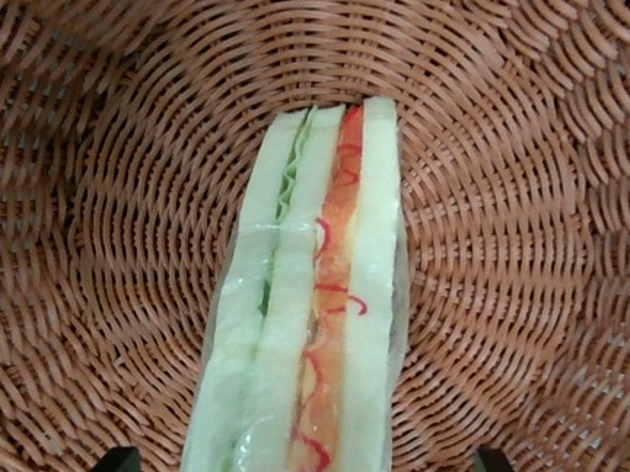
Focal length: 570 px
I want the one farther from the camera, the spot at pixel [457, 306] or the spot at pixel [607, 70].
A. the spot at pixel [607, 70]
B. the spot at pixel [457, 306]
B
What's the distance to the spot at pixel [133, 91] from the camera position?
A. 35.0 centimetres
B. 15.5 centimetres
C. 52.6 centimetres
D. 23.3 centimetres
D
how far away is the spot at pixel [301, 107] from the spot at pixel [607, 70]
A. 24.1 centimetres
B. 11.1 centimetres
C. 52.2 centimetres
B
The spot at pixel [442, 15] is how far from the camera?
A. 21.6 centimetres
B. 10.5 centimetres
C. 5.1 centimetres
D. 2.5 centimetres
A
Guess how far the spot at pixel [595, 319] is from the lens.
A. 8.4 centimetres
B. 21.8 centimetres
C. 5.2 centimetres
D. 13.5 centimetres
B
